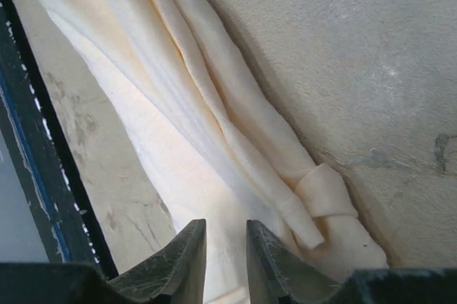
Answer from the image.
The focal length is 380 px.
The left/right displacement of the underwear at [202, 119] relative to the tool tip is 0.3 in to the left.
Along the tool axis, the underwear at [202, 119] sits beyond the tool tip by 1.1 in.
